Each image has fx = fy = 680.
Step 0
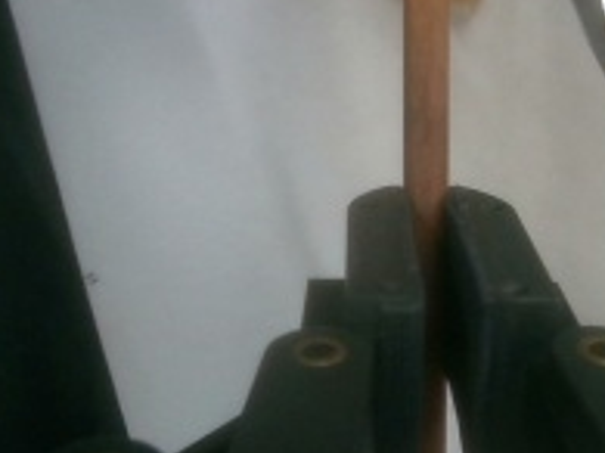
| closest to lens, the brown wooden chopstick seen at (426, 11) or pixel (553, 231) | the brown wooden chopstick seen at (426, 11) |
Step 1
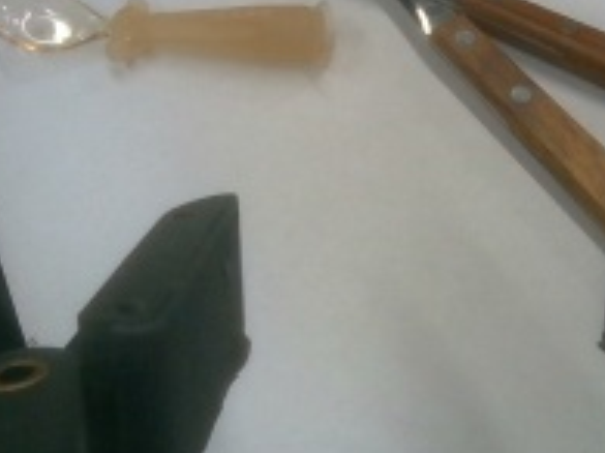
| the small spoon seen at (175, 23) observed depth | 23.4 centimetres |
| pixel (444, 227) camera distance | 18.7 centimetres |
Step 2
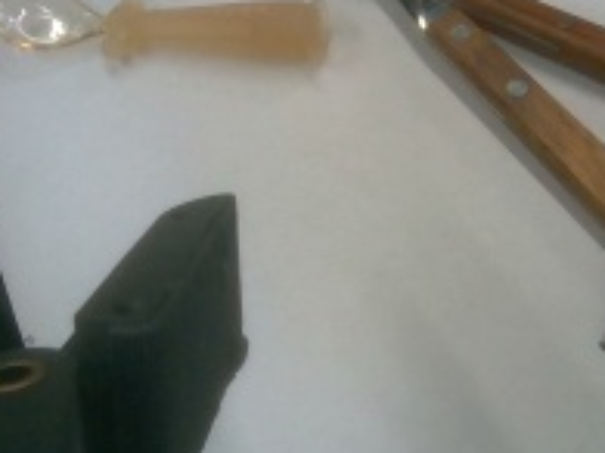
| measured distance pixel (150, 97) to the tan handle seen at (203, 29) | 2.9 centimetres |
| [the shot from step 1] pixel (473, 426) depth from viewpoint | 16.2 centimetres |
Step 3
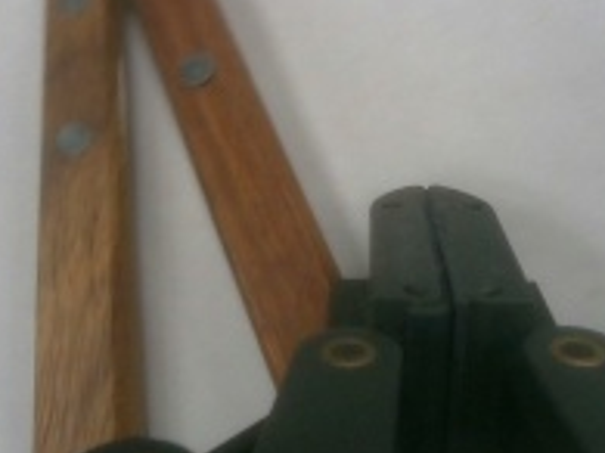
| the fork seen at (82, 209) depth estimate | 9.8 centimetres |
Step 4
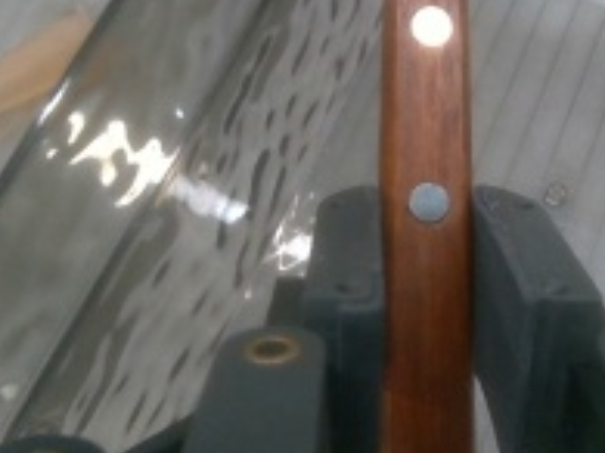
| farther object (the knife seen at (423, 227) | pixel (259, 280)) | pixel (259, 280) |
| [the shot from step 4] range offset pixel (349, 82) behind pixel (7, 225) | 7.1 centimetres |
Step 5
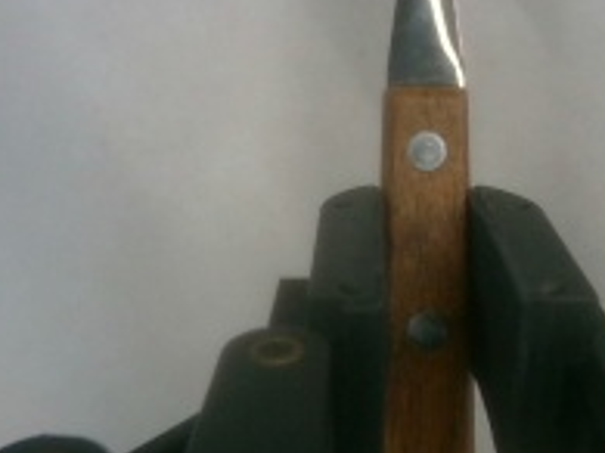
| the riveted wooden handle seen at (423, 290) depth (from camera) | 8.5 centimetres |
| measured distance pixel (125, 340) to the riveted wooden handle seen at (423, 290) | 9.0 centimetres |
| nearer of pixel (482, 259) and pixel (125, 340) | pixel (482, 259) |
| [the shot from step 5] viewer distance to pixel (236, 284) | 15.4 centimetres |
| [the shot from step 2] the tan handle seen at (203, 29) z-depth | 22.8 centimetres |
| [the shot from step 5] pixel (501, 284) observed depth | 7.4 centimetres |
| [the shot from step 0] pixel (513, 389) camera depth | 7.0 centimetres |
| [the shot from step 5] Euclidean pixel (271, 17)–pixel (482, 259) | 10.9 centimetres |
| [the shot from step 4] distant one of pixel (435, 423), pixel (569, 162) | pixel (569, 162) |
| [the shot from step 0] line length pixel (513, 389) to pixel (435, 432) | 2.2 centimetres |
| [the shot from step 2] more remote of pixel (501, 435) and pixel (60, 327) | pixel (60, 327) |
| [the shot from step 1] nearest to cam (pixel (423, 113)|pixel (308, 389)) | pixel (308, 389) |
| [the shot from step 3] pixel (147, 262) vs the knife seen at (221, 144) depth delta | 2.7 centimetres |
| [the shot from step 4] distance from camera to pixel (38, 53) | 24.2 centimetres |
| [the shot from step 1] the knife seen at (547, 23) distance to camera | 19.5 centimetres |
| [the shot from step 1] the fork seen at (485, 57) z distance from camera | 19.5 centimetres |
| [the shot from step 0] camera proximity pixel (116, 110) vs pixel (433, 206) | pixel (433, 206) |
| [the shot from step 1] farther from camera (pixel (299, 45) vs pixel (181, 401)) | pixel (299, 45) |
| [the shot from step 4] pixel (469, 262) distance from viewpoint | 9.0 centimetres |
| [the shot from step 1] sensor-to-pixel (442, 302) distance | 17.7 centimetres |
